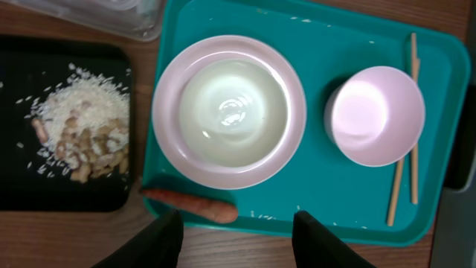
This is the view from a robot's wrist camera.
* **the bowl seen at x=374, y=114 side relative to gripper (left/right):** Right.
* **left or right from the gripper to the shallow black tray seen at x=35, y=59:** Left.
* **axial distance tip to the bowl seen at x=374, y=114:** 238 millimeters.
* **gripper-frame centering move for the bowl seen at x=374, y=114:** Right: 186 millimeters, then down: 47 millimeters.
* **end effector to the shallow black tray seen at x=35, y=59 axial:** 218 millimeters.
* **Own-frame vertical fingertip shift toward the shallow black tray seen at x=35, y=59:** Up.
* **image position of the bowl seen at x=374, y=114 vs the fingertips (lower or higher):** Higher.
